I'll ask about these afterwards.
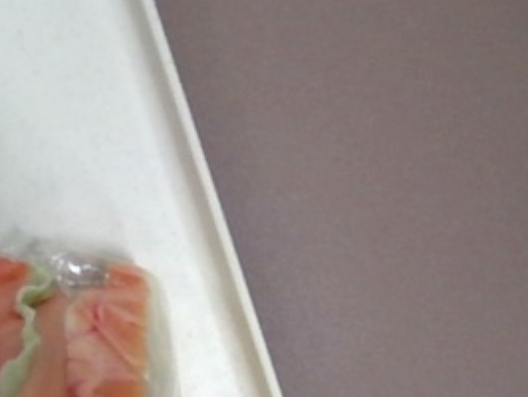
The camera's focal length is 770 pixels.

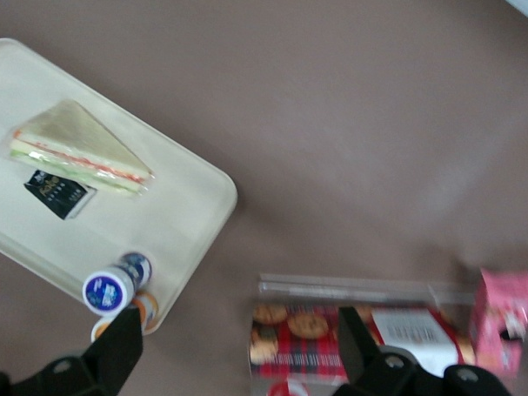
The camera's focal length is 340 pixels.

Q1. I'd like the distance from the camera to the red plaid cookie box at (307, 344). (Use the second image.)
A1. ~36.1 cm

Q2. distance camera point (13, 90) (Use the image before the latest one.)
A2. ~22.1 cm

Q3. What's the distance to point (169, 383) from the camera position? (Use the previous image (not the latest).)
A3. ~22.7 cm

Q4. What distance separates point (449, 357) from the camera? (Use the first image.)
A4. ~27.1 cm

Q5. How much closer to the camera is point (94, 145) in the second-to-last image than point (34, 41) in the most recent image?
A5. 20.6 cm

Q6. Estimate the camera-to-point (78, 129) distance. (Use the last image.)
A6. ~41.3 cm

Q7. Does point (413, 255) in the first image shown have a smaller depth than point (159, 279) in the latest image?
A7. yes

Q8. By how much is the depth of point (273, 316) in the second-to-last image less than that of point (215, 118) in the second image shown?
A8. 18.9 cm

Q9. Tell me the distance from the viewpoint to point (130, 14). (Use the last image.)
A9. ~42.3 cm

